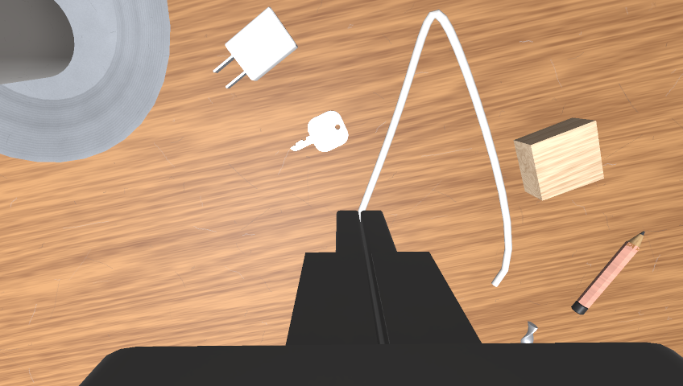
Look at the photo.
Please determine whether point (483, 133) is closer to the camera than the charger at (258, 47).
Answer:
no
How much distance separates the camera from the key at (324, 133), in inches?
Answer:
9.4
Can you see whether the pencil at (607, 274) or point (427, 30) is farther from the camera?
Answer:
pencil at (607, 274)
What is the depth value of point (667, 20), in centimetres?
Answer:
22.2
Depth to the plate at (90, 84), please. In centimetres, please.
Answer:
22.4
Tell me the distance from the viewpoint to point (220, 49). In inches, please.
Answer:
8.8
